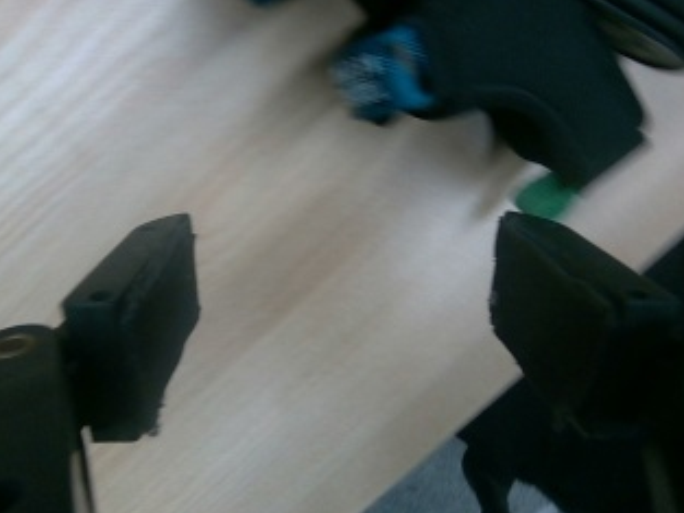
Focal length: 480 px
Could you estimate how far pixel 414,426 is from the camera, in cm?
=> 19.8 cm
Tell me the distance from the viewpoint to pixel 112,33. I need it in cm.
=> 17.0 cm
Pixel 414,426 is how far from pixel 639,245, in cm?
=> 11.7 cm
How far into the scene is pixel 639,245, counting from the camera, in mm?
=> 196 mm
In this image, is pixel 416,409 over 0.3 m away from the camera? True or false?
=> False
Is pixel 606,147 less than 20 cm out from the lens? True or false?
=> True
